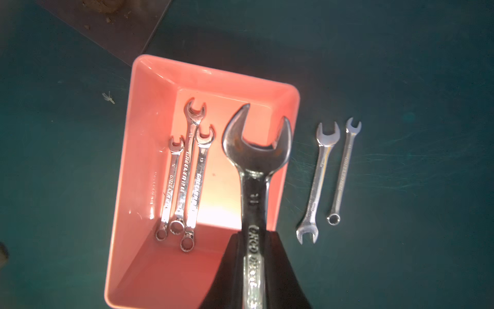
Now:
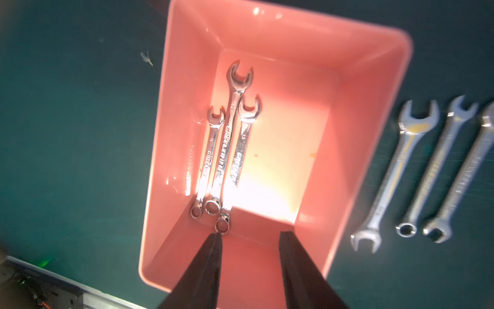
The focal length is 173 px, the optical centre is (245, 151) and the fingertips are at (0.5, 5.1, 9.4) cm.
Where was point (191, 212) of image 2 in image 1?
[156, 235]
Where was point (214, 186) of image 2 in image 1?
[177, 206]
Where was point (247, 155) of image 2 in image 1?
[206, 175]
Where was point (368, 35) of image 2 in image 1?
[278, 86]
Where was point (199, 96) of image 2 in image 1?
[160, 129]
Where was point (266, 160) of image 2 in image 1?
[223, 177]
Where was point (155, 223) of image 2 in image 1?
[120, 251]
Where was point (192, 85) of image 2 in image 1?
[153, 120]
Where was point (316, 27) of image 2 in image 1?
[247, 81]
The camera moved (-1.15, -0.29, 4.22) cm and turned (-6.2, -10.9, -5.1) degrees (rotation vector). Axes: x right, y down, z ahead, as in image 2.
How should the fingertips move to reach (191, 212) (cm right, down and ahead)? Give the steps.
In image 1: (156, 235)
Lens distortion: small, but non-square pixels can throw off triangulation
Estimated depth ≈ 23.2 cm
Right of the camera ≈ -7.2 cm
Down from the camera ≈ 7.6 cm
Offset = (right, down, depth) − fingertips = (-7.2, 7.6, 23.2) − (0.5, 5.1, 9.4) = (-7.7, 2.5, 13.8) cm
Between the fingers? no
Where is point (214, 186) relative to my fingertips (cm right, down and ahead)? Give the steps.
In image 1: (177, 206)
Lens distortion: small
With the camera's turn undone = (177, 206) rotated by (6.2, 10.9, 5.1) degrees = (211, 179)
Parallax in y = 179 − 186 = -7 px, too small to triangulate
Estimated depth ≈ 22.4 cm
Right of the camera ≈ -4.0 cm
Down from the camera ≈ 4.2 cm
Offset = (right, down, depth) − fingertips = (-4.0, 4.2, 22.4) − (0.5, 5.1, 9.4) = (-4.5, -0.9, 13.0) cm
Between the fingers? no
